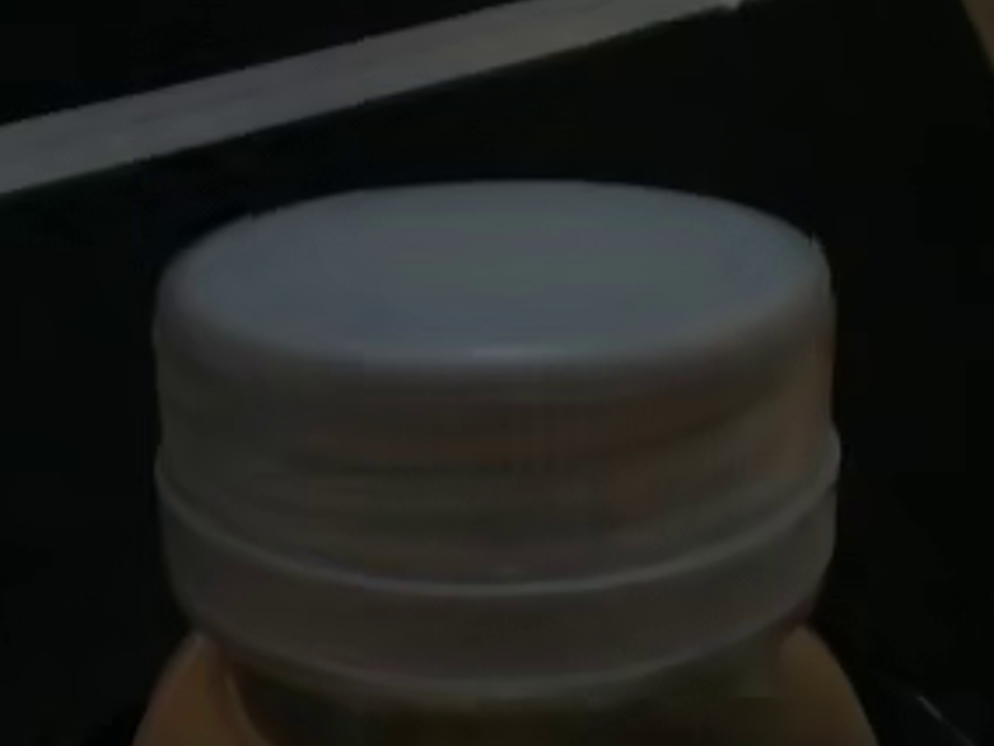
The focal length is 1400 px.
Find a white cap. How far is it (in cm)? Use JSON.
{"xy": [498, 450], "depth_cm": 6.0}
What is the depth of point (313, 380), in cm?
6.1
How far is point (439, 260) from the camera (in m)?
0.071
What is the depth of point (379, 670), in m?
0.062
